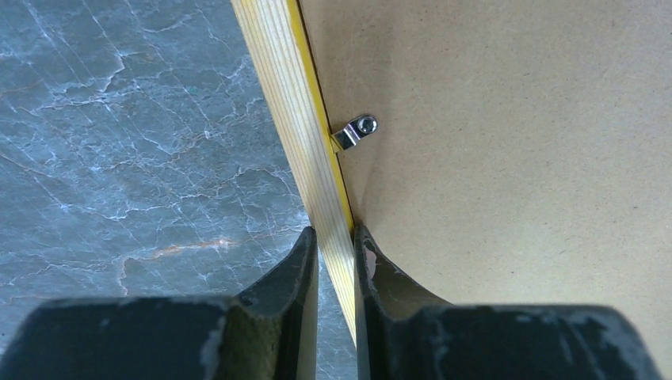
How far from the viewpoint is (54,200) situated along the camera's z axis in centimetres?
17.2

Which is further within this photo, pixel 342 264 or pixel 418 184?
pixel 342 264

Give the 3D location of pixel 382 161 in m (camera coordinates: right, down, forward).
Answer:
(0.016, -0.012, 0.136)

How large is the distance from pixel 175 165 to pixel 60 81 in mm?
50

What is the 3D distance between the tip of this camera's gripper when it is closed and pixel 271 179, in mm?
37

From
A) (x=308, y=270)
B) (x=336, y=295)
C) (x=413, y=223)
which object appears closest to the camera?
(x=308, y=270)

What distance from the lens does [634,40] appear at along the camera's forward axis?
100 mm

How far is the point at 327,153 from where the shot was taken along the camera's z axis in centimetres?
12.9

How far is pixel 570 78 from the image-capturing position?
10.8 cm

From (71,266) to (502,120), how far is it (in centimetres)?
24.7

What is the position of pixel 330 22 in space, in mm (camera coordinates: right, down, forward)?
(-3, -53, 107)

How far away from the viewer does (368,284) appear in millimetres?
84

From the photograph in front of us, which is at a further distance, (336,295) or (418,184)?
(336,295)

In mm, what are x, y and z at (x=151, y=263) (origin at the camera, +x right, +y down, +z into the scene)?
(-110, 42, 197)

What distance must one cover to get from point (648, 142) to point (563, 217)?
40mm

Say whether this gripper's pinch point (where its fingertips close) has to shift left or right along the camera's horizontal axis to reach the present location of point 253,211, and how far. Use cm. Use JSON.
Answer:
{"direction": "left", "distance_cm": 4.0}

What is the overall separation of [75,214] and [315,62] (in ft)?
0.507

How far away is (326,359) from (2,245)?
0.215 metres

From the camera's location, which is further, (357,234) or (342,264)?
(342,264)

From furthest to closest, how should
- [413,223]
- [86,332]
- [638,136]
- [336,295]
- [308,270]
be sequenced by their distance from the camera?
[336,295]
[413,223]
[638,136]
[308,270]
[86,332]

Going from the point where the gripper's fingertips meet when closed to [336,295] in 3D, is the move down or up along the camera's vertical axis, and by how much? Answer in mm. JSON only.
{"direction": "down", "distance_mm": 42}

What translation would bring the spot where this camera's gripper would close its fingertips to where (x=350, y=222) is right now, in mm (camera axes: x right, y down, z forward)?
(6, -4, 5)

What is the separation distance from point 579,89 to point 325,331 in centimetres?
19.1

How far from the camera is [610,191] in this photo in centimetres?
13.3

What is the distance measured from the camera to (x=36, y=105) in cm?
13.8

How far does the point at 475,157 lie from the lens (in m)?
0.130

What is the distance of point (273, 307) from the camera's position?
2.70 inches
